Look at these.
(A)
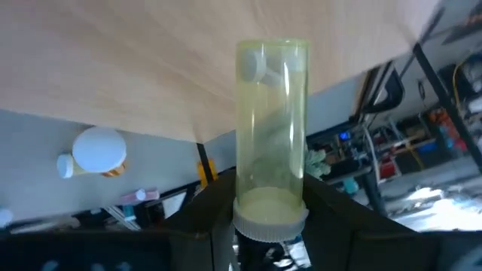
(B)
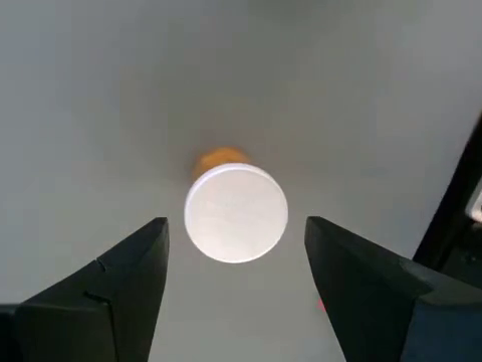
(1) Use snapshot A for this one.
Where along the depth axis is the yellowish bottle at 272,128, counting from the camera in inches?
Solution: Its depth is about 3.0 inches.
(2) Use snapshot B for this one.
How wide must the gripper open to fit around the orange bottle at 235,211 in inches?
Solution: Somewhere near 1.8 inches.
